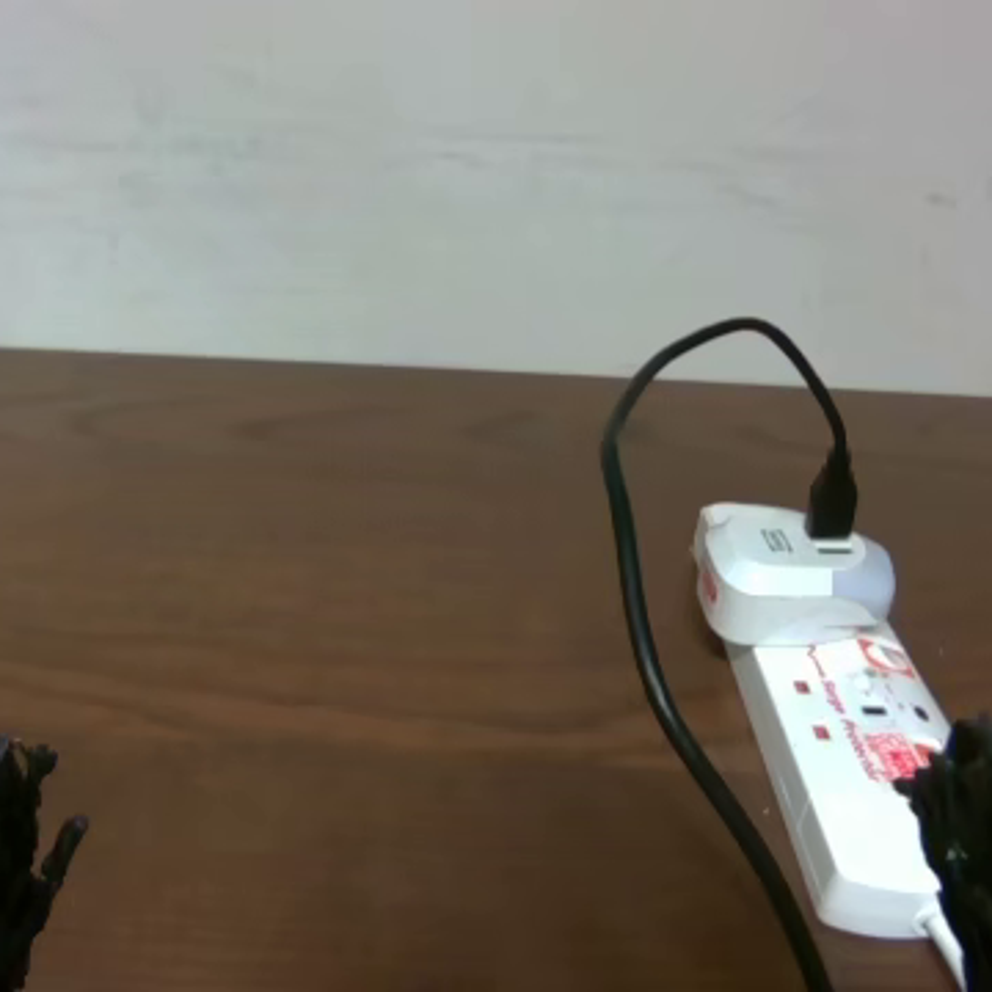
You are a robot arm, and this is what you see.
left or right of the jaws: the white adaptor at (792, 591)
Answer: Pretty sure it's right.
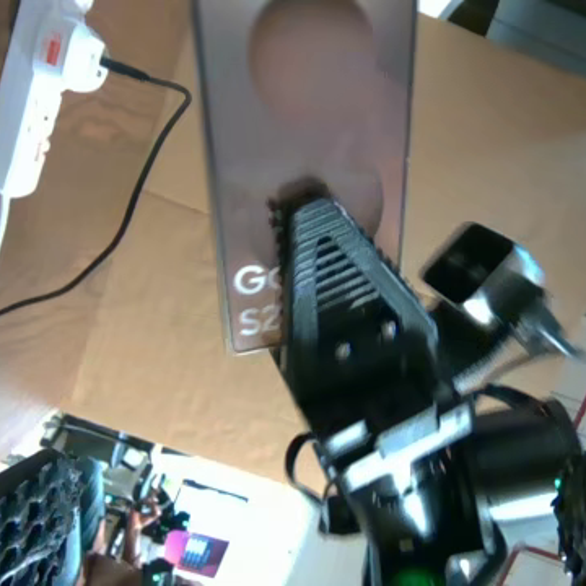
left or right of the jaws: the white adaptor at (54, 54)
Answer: Pretty sure it's left.
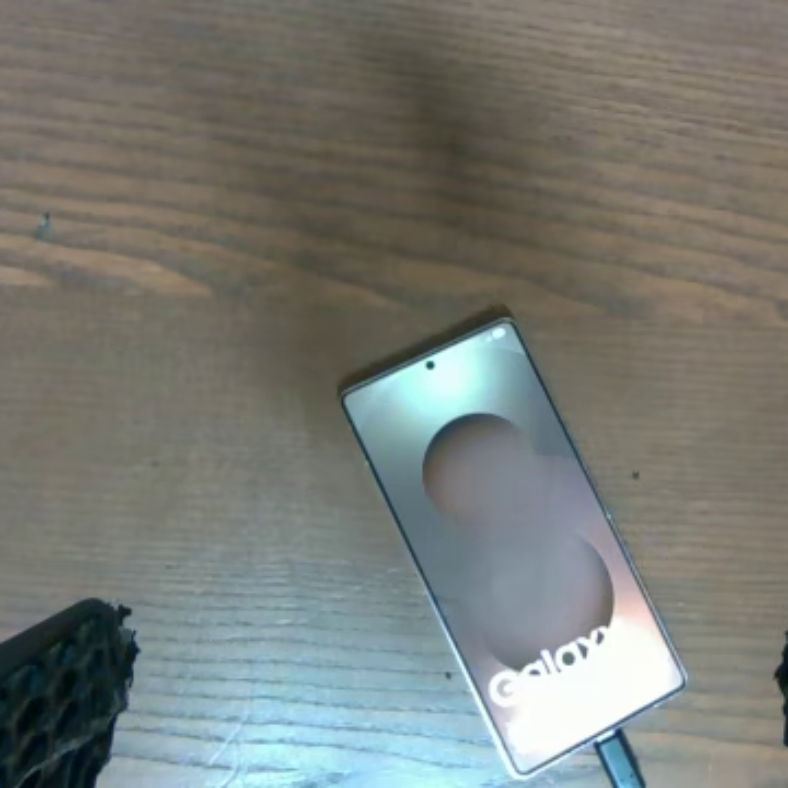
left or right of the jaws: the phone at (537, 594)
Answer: Pretty sure it's right.
